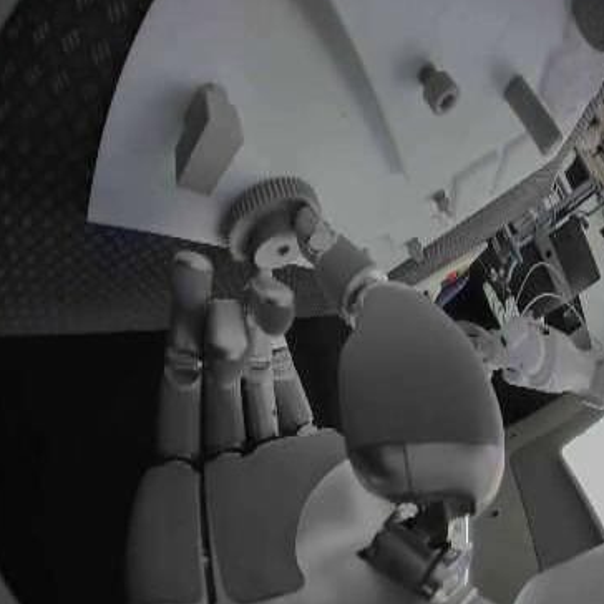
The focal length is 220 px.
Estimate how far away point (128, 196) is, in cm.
6.9
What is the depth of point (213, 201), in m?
0.100
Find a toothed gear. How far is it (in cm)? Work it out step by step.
Position in the image: (277, 199)
Endpoints: (227, 239), (307, 182)
Span in pixels = sqrt((307 - 227)**2 + (239 - 182)**2) = 98 px
Actual span ~ 5.0 cm
Depth = focal length * actual span / span in pixels = 220 * 5.0 / 98 = 11.2 cm
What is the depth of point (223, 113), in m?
0.050
